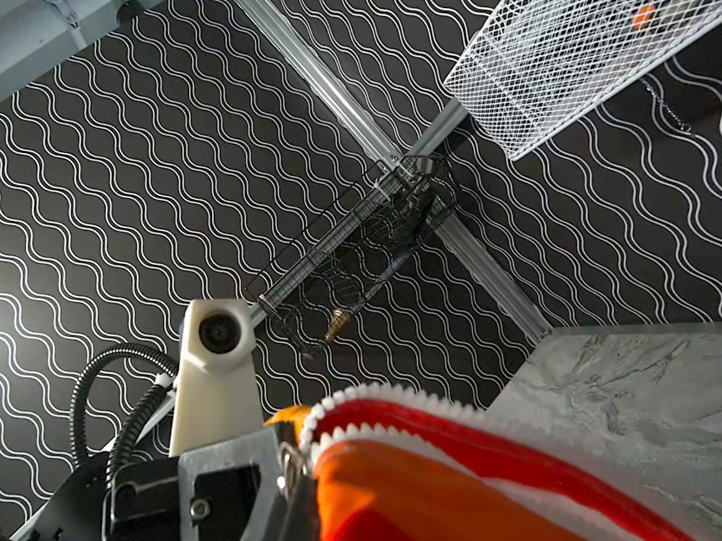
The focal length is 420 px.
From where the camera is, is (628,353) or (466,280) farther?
(466,280)

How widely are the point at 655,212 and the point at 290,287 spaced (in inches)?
20.81

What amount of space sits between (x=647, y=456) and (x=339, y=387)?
44.5 cm

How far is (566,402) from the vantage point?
61.1cm

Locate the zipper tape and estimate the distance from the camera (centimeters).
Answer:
(351,428), 10.6 centimeters

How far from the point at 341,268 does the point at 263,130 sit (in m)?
0.289

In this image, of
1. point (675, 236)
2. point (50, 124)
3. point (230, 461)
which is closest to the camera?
point (230, 461)

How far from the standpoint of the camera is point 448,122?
0.625 meters

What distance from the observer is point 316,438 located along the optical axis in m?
0.111

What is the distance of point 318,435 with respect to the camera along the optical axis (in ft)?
0.365

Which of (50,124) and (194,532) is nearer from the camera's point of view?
(194,532)

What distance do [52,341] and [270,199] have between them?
0.422 m

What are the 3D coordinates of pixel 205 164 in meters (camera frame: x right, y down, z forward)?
(-0.287, -0.182, 0.736)

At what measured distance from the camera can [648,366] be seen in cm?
55.6

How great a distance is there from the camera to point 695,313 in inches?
22.97

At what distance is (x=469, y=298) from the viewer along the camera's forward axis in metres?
0.848

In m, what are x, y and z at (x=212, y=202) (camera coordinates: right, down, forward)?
(-0.272, -0.115, 0.730)

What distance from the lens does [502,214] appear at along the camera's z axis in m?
0.740
